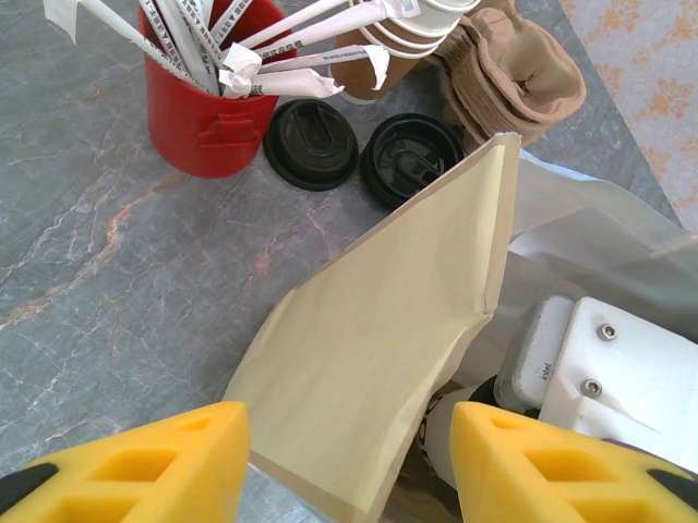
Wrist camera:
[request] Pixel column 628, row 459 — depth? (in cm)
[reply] Approx. 6.6 centimetres.
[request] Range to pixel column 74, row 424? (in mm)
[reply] Approx. 282 millimetres.
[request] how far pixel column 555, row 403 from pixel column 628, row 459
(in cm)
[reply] Approx. 6.6 centimetres.
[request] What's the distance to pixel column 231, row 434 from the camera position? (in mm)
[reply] Approx. 81 millimetres.
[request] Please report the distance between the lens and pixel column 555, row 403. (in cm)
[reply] Approx. 12.8 centimetres.
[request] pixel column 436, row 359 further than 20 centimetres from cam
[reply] No.
